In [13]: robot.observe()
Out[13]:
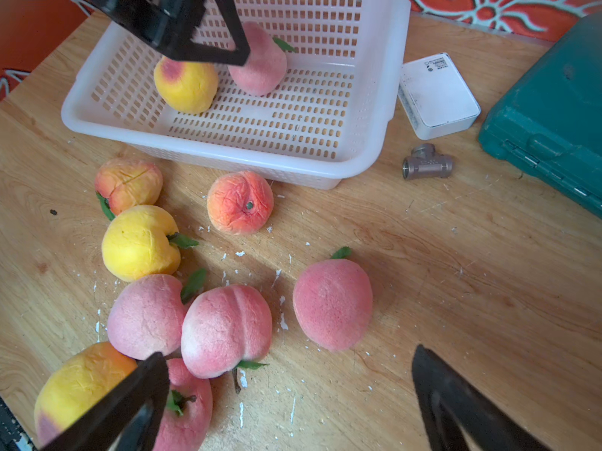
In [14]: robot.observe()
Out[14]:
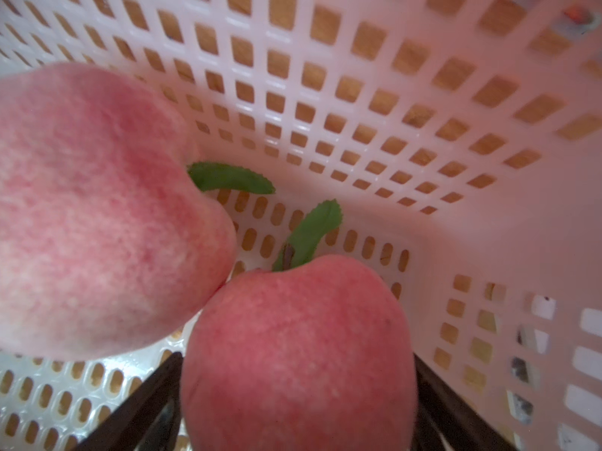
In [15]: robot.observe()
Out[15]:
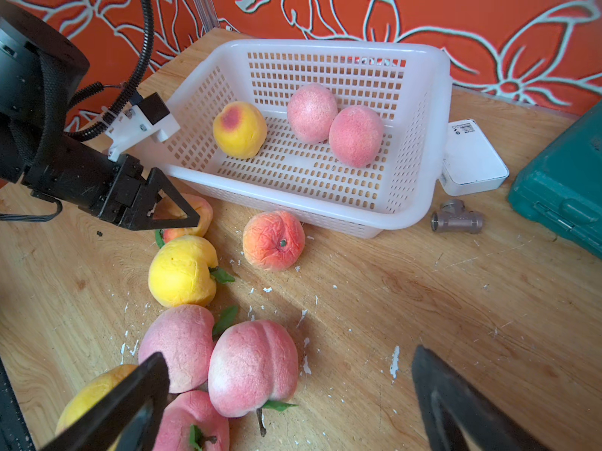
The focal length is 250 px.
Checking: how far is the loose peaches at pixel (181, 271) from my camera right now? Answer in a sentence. From where the picture was taken, the loose peaches at pixel (181, 271) are about 266 mm away.
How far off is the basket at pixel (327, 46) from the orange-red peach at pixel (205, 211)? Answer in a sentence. The orange-red peach at pixel (205, 211) and the basket at pixel (327, 46) sit about 285 mm from each other.
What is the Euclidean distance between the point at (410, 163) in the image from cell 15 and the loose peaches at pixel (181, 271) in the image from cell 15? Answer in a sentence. In the real scene, the point at (410, 163) in the image from cell 15 and the loose peaches at pixel (181, 271) in the image from cell 15 are separated by 278 mm, point to point.
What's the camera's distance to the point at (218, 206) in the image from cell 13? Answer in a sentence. The point at (218, 206) in the image from cell 13 lies at roughly 253 mm from the camera.
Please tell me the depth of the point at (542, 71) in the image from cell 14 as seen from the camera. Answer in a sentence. The distance from the camera to the point at (542, 71) in the image from cell 14 is 54 mm.
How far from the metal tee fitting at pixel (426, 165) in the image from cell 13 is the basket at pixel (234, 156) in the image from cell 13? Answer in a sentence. The real-world distance between the basket at pixel (234, 156) in the image from cell 13 and the metal tee fitting at pixel (426, 165) in the image from cell 13 is approximately 212 mm.
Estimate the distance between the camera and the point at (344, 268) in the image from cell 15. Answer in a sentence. The camera sees the point at (344, 268) in the image from cell 15 at a depth of 314 mm.
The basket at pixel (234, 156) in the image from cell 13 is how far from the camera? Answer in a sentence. Measured from the camera, the basket at pixel (234, 156) in the image from cell 13 is 222 mm away.
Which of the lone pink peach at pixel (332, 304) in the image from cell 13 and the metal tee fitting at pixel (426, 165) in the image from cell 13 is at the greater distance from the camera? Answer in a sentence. Between the lone pink peach at pixel (332, 304) in the image from cell 13 and the metal tee fitting at pixel (426, 165) in the image from cell 13, the more distant from the lens is the metal tee fitting.
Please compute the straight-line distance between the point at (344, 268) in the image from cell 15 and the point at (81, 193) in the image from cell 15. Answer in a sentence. The point at (344, 268) in the image from cell 15 and the point at (81, 193) in the image from cell 15 are 285 mm apart.
